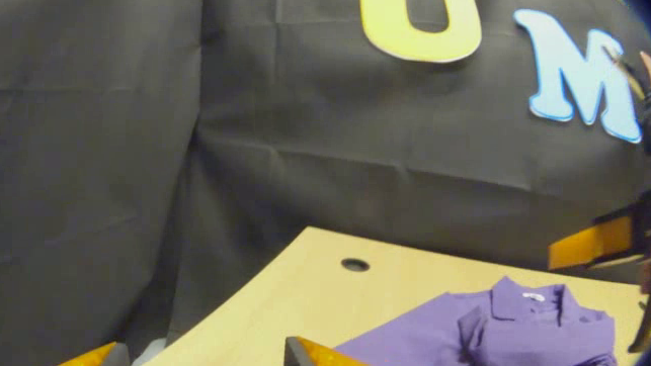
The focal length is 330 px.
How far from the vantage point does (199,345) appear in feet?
1.07

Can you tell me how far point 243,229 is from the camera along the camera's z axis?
1.06 metres

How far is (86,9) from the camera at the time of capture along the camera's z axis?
55.1cm

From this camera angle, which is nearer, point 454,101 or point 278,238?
point 454,101

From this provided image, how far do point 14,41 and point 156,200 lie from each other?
683mm

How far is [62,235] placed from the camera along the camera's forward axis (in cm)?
57.2

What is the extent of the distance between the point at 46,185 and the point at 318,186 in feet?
2.39

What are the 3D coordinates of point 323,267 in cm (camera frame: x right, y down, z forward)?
(0.3, 17.8, 59.8)

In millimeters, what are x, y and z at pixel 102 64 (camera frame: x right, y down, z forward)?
(-542, -373, 643)

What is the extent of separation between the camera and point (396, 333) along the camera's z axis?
0.41 m

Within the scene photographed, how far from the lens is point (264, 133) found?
1.00m

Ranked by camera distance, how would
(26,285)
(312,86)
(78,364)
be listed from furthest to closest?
1. (312,86)
2. (26,285)
3. (78,364)

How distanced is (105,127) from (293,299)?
26.36 inches

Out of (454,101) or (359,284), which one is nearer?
(359,284)

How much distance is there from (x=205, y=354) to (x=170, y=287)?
89.5 centimetres

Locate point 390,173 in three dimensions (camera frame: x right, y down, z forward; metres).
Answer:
(0.178, -0.030, 0.871)

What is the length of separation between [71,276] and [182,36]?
3.094 ft

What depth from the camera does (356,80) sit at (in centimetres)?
88.3

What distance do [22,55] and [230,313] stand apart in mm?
732

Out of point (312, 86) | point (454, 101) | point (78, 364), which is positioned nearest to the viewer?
point (78, 364)

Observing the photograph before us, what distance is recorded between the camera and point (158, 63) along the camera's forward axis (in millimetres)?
843

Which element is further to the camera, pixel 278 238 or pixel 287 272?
pixel 278 238

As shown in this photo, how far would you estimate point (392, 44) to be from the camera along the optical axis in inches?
33.00
